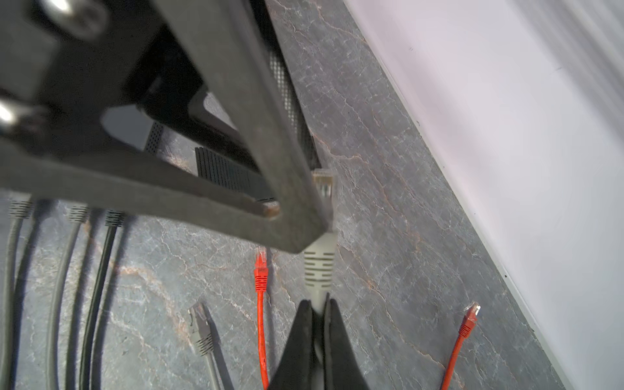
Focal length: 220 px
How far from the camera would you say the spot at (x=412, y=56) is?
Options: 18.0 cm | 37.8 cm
37.8 cm
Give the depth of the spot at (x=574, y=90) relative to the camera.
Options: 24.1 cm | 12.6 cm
24.1 cm
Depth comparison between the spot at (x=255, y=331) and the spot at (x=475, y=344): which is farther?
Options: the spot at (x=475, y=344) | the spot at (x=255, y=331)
the spot at (x=475, y=344)
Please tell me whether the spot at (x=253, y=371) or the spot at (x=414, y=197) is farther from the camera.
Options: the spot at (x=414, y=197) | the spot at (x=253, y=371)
the spot at (x=414, y=197)
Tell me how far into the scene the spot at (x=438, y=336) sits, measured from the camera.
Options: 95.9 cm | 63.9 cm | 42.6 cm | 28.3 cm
28.3 cm
